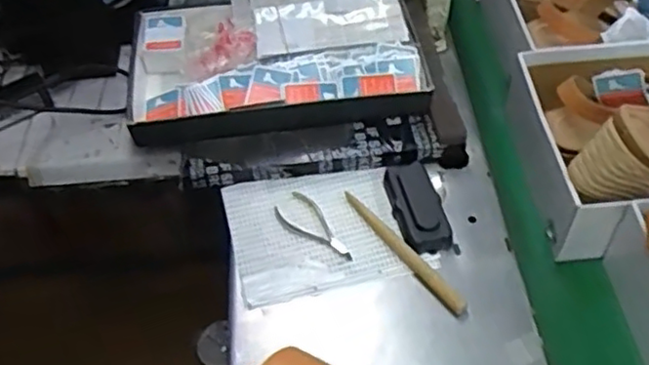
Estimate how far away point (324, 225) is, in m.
0.71
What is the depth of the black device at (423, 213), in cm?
71.5
